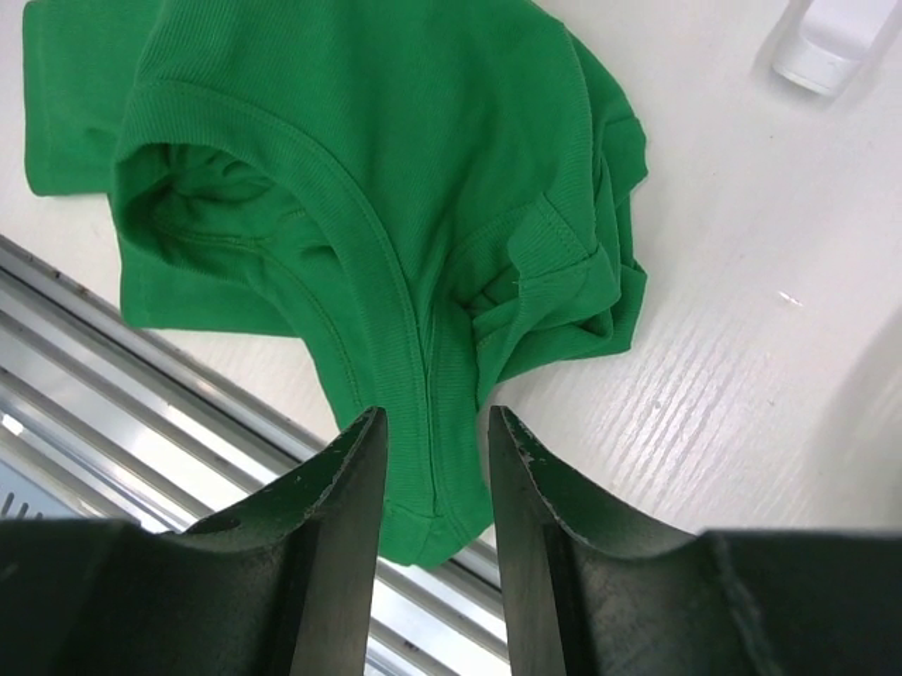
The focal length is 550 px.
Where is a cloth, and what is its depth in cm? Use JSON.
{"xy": [389, 183], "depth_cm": 23.1}
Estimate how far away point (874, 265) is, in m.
0.237
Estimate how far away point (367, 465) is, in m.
0.107
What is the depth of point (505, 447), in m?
0.116
